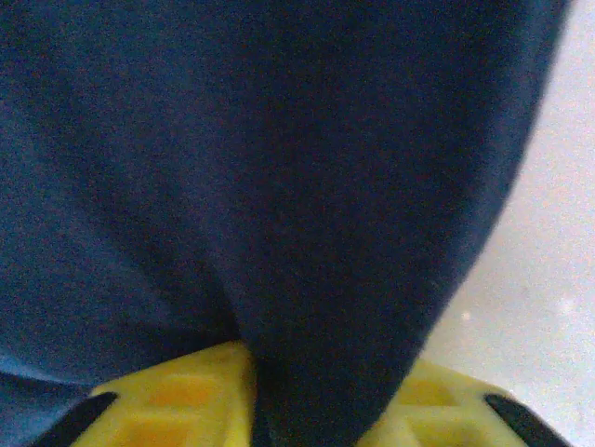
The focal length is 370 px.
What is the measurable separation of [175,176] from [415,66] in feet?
0.178

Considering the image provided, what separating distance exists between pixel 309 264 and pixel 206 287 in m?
0.026

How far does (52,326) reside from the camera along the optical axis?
9.7 centimetres

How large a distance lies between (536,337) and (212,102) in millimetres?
88

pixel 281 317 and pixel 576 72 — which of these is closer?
pixel 576 72

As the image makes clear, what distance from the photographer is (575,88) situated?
64 mm

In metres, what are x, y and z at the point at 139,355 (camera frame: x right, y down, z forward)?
(-0.042, 0.036, 0.098)

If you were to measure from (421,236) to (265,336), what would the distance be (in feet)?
0.136

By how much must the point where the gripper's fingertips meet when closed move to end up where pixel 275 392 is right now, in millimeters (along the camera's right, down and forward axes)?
(-6, 3, -15)

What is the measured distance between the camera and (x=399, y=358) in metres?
0.076

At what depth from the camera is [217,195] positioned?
0.082 m

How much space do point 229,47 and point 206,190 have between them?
30mm

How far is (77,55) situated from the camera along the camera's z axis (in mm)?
75

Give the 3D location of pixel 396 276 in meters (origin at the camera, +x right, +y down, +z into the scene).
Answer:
(0.022, 0.011, 0.078)

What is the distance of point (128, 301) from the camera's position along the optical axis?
9.3cm

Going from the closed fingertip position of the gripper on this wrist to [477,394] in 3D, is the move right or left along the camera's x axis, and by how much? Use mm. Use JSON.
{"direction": "right", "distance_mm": 31}

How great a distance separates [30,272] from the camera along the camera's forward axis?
9.2 centimetres

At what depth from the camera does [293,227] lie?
0.271 feet

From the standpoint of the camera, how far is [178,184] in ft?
0.270

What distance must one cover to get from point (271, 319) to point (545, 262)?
0.198 ft

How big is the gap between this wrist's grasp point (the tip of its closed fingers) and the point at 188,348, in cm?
3.0

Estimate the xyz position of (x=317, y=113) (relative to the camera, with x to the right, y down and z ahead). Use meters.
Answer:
(0.004, -0.022, 0.074)
